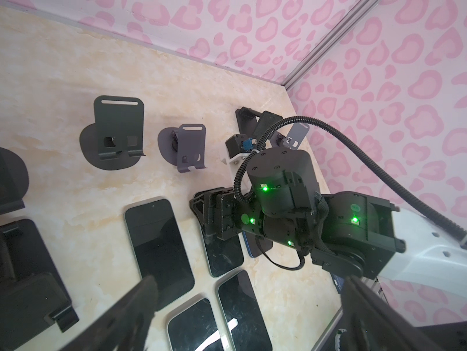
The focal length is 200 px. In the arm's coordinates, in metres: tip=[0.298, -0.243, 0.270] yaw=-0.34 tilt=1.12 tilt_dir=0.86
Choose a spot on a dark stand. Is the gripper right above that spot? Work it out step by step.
Dark stand: pixel (117, 134)
Where the gripper would land: (134, 297)
Error right in the picture ≈ -0.083 m
Error up in the picture ≈ 0.184 m
Picture right, in the arm's axes = (cos(yaw), sin(yaw)) = (cos(-0.34), sin(-0.34)) = (0.943, -0.333)
Picture up, in the arm's axes = (-sin(yaw), cos(yaw)) = (0.333, 0.943)
Move = error right · picture right + error up · picture up = -0.083 · (0.943, -0.333) + 0.184 · (0.333, 0.943) = (-0.017, 0.201) m
Target = tip + move = (0.298, -0.243) + (-0.017, 0.201) = (0.281, -0.042) m
Distance to move = √((-0.017)² + 0.201²) = 0.202 m
Lined up (within 0.02 m)? 0.202 ≥ 0.02, so no
